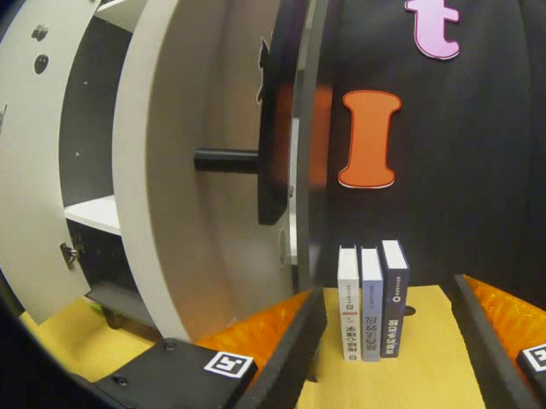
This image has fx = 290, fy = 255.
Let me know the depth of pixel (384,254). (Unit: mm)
Looks like 517 mm.
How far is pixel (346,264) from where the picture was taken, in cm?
About 51.5 cm.
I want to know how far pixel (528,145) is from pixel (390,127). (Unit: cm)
About 48.0 cm, straight-line.
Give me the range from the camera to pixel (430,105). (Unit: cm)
That's 68.0 cm.
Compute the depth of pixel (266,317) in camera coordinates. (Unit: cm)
Pixel (266,317) sits about 12.4 cm away.
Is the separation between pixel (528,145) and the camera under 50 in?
Yes
